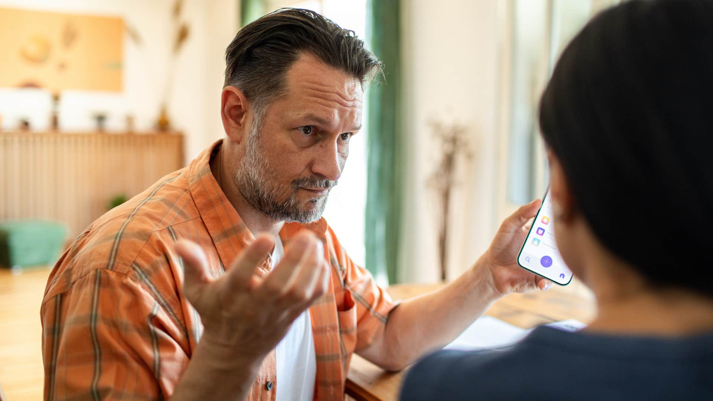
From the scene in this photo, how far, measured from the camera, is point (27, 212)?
6.04 m

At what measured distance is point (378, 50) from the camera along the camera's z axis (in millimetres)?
3908

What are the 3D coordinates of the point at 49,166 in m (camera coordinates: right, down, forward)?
(-3.10, -0.34, 6.07)

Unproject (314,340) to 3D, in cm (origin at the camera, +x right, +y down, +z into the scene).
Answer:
(-9, 30, 126)

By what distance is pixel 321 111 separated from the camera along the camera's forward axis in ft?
4.06

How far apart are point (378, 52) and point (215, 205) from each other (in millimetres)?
2941

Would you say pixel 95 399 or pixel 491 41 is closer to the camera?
pixel 95 399

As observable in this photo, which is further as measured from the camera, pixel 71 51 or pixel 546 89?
pixel 71 51

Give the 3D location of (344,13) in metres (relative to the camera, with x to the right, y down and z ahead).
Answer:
(-0.09, -1.46, 4.68)

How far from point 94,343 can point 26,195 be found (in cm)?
590

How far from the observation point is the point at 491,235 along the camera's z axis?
129 inches

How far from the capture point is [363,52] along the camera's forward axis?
4.31 ft

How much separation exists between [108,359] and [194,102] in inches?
248

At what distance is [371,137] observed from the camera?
13.3ft

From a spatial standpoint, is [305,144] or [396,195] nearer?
[305,144]

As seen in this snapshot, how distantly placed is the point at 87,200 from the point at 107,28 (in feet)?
6.13

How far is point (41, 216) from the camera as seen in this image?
6.11 metres

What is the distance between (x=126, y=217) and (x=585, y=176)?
0.81m

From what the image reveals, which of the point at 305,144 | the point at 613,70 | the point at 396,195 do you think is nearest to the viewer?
the point at 613,70

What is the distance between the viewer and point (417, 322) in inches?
52.8

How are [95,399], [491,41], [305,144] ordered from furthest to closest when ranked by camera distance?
1. [491,41]
2. [305,144]
3. [95,399]

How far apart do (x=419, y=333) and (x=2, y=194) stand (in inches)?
229

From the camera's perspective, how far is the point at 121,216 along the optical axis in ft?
3.43
